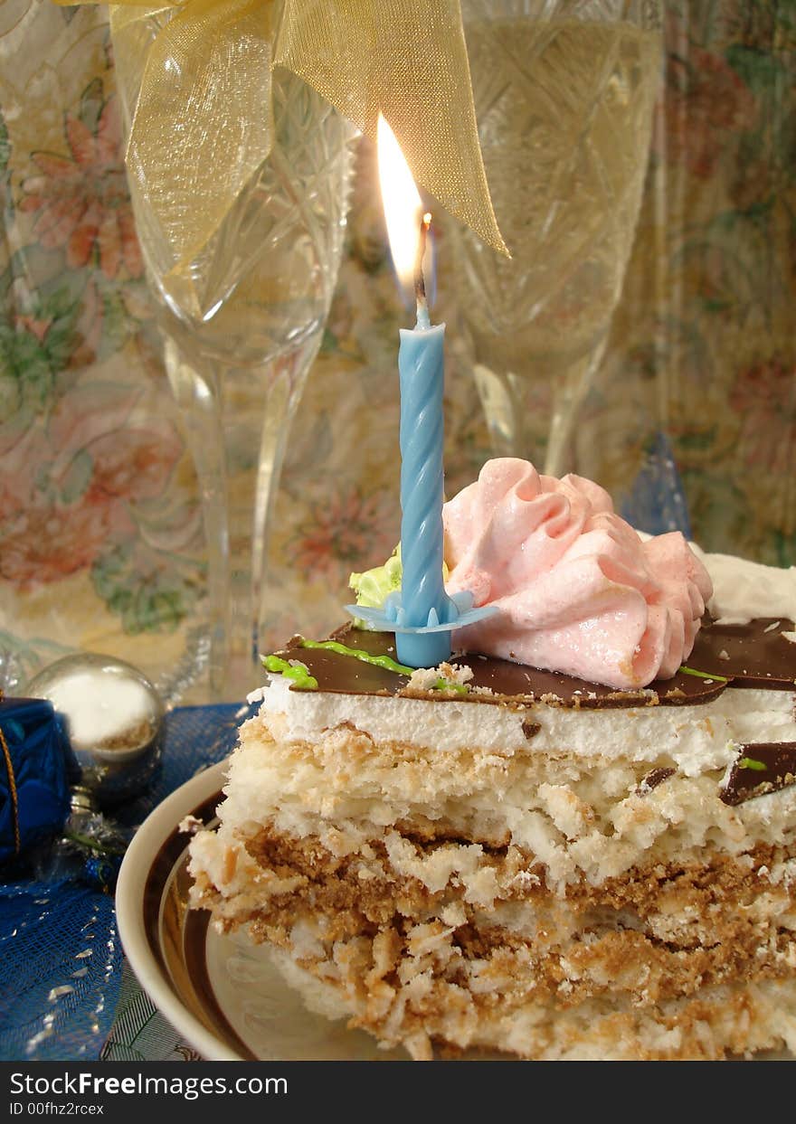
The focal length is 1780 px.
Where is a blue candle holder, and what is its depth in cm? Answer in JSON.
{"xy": [426, 634], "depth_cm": 26.5}
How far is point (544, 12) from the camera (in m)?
0.43
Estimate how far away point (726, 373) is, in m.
0.55
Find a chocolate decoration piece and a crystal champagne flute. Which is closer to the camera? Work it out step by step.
Chocolate decoration piece: at (487, 678), depth ≈ 26.4 cm
Crystal champagne flute: at (250, 342), depth ≈ 40.1 cm
Compare the depths: 26.4 < 40.1
Answer: chocolate decoration piece
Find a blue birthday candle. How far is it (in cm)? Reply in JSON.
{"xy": [422, 481], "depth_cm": 25.8}
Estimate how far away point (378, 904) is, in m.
0.27
